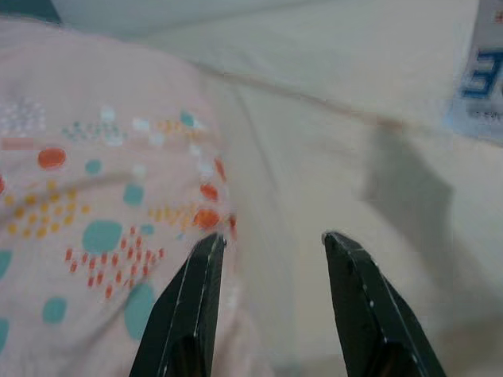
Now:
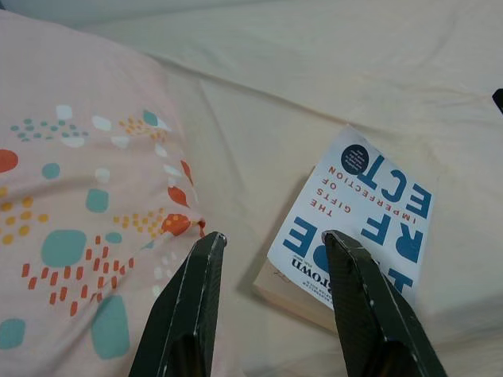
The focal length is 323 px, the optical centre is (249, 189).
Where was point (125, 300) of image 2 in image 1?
[155, 287]
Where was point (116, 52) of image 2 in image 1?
[157, 60]
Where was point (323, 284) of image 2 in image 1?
hidden
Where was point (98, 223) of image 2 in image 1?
[134, 215]
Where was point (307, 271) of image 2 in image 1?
hidden
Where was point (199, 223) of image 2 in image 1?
[229, 218]
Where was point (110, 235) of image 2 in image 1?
[144, 227]
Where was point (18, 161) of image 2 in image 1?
[66, 158]
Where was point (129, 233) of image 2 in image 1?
[161, 225]
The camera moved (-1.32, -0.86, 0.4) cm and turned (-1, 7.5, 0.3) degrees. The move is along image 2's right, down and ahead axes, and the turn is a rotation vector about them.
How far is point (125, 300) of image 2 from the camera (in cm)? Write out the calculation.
Same point in image 1: (155, 287)
Lens distortion: small
Without the rotation = (155, 287) rotated by (1, -7.5, -0.3) degrees = (108, 286)
Shift in x = 108 - 125 = -17 px
Pixels from centre = 108 - 249 = -141 px
Depth = (focal length * move right - pixels from centre * move ahead) / shift = (323 * (-1.32) - (-141) * 0.4) / (-17) = (-426.36 - (-56.4)) / (-17) = -369.96 / (-17) = 21.8 cm
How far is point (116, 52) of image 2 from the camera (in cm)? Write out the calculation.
Same point in image 1: (157, 60)
Lens distortion: small
Without the rotation = (157, 60) rotated by (1, -7.5, -0.3) degrees = (108, 48)
Shift in x = 108 - 116 = -8 px, too small to triangulate
Estimated depth: about 48.1 cm
